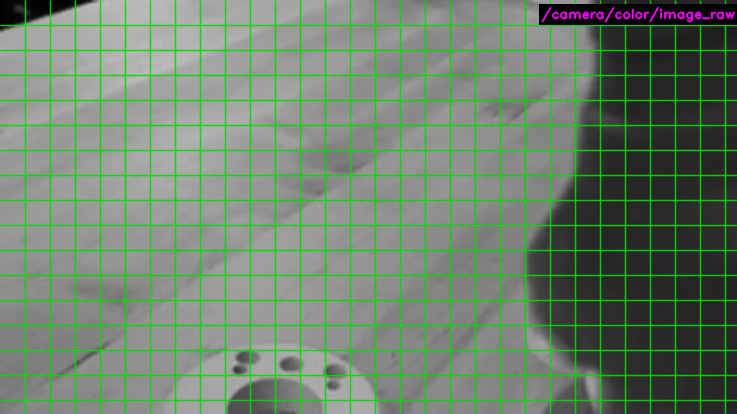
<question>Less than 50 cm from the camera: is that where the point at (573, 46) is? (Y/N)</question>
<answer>N</answer>
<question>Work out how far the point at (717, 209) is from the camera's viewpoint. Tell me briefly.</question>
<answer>Close to 6.4 cm.</answer>
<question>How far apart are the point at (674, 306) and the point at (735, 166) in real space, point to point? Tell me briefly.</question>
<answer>I get 1.2 cm.</answer>
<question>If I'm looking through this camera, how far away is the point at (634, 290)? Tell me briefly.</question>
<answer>Maybe 7.0 cm.</answer>
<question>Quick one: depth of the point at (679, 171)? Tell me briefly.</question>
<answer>The point at (679, 171) sits about 6.6 cm away.</answer>
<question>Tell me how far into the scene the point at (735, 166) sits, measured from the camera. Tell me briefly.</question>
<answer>Looks like 6.3 cm.</answer>
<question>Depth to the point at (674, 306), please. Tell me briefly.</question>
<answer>Approximately 6.8 cm.</answer>
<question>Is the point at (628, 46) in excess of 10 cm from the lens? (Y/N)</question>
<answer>N</answer>
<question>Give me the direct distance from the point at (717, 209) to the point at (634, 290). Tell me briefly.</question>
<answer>I get 1.0 cm.</answer>
